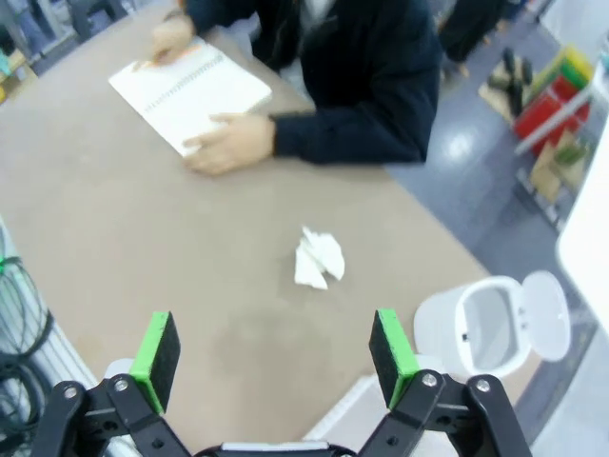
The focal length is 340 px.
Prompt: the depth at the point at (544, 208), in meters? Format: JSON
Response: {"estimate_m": 1.64}

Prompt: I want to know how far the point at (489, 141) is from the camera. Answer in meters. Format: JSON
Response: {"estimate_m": 1.76}

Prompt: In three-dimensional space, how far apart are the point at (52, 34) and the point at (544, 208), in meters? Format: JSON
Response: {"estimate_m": 3.39}

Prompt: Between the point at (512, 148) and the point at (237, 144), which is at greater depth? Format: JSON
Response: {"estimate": "point at (512, 148)"}

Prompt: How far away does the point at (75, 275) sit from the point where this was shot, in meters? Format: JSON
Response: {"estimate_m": 0.48}

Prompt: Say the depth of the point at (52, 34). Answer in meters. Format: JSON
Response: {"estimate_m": 1.66}

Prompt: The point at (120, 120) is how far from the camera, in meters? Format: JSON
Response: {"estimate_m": 0.56}

